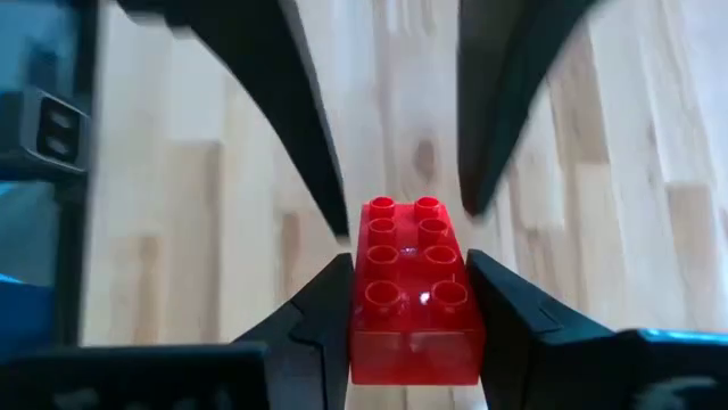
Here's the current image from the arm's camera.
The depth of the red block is 0.08 m.
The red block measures 0.03 m across.
